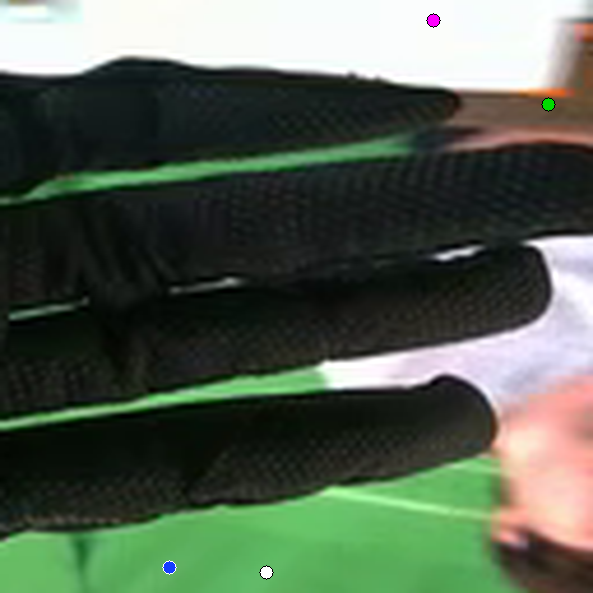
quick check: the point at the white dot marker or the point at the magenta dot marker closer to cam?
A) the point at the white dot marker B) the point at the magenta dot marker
B) the point at the magenta dot marker
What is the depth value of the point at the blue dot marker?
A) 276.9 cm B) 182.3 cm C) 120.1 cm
C) 120.1 cm
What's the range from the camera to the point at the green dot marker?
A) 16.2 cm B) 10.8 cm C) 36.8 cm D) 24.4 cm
C) 36.8 cm
